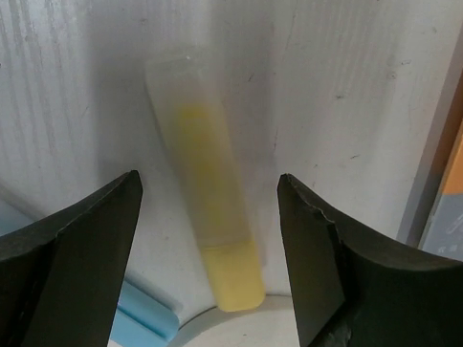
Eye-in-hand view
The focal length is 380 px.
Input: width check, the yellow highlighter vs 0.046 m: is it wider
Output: no
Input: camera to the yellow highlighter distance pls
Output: roughly 0.136 m
